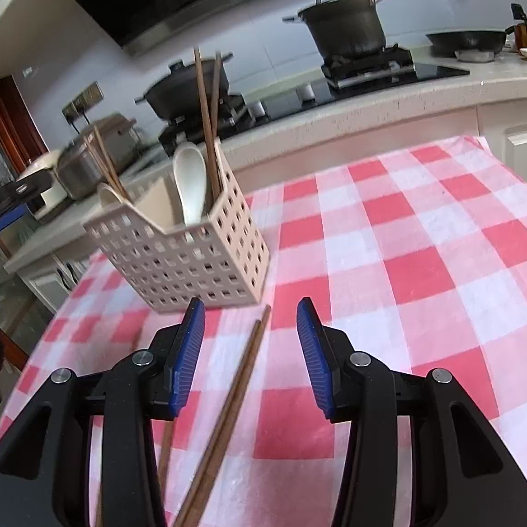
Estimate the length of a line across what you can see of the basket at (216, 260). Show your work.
Physical size: about 14.2 cm
Edge pixels: (152, 185), (224, 306)
Size in the image = sqrt((224 - 152)^2 + (306 - 185)^2) = 141 px
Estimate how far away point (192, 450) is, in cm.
16.6
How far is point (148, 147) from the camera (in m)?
0.990
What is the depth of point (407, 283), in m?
0.213
